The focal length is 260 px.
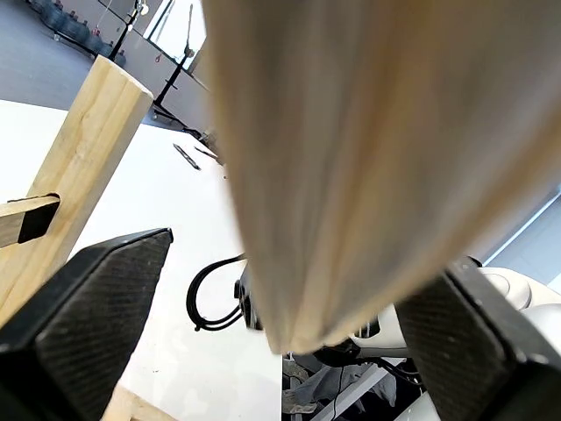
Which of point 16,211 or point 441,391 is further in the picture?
point 16,211

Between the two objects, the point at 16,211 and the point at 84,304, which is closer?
the point at 84,304

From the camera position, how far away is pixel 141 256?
80 mm

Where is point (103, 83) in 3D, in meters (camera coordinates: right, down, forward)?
(-0.115, -0.091, 0.172)

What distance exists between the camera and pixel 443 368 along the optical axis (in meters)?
0.063

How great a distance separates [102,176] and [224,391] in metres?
0.283

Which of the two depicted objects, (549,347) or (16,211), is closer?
(549,347)

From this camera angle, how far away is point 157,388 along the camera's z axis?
27.6 cm

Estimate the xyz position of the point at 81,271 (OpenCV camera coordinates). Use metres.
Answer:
(-0.045, 0.011, 0.060)

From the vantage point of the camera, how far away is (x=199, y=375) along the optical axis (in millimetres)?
321

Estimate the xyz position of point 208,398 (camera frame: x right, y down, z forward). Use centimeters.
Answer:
(-8.4, 20.0, 30.6)

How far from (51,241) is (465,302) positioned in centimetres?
24.1

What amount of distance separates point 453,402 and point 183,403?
0.303 m

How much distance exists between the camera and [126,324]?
7.2 cm

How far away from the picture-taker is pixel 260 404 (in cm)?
34.7

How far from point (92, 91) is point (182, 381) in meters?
0.294

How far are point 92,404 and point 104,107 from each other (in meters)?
0.181

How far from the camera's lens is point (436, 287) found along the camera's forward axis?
0.217 feet

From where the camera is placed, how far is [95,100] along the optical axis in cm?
17.5

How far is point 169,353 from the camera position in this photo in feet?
1.044

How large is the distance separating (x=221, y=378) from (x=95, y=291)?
33.5 cm
